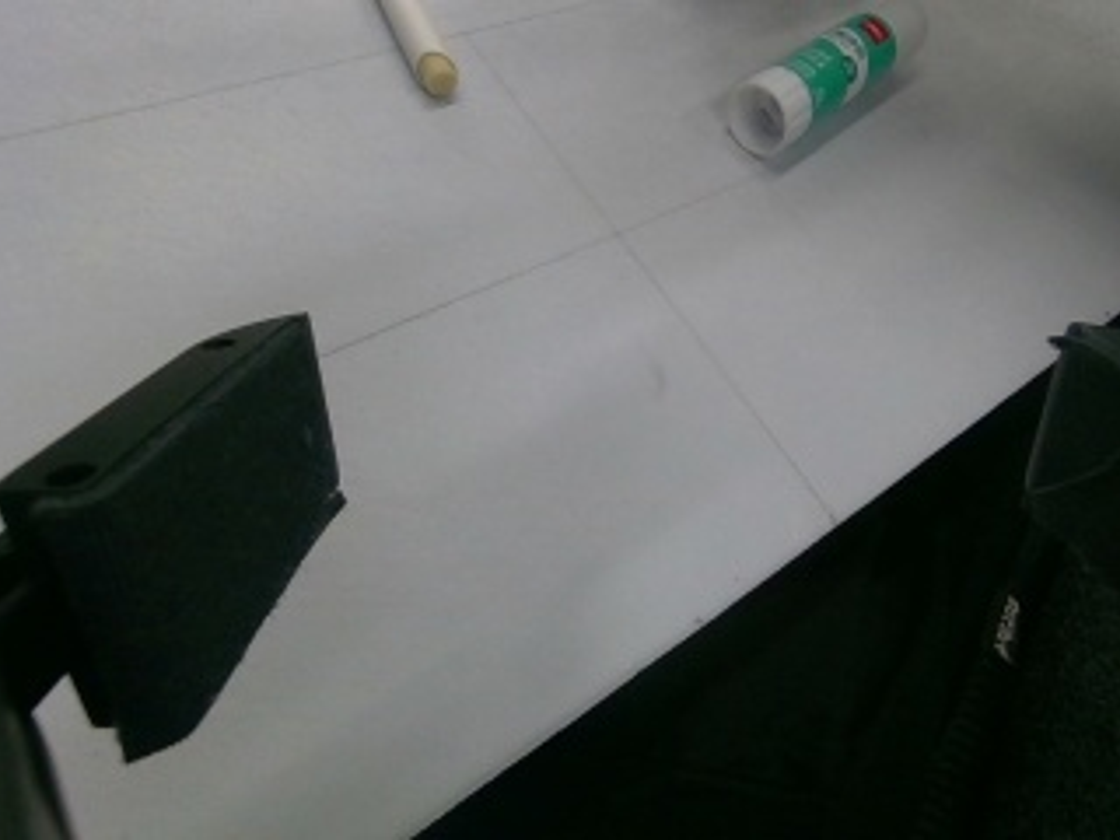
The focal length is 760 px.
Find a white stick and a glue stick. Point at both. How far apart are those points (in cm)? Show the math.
White stick: at (432, 61), depth ≈ 23.0 cm
Glue stick: at (806, 85), depth ≈ 24.9 cm
Offset in the image plane ≈ 11.8 cm
Depth offset = 24.9 - 23.0 = 1.9 cm
Straight-line distance = √(offset in the image plane² + depth offset²) = √(11.8² + 1.9²) = 12.0 cm
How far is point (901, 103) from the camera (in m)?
0.298
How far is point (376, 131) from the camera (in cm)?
22.7
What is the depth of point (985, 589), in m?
0.258
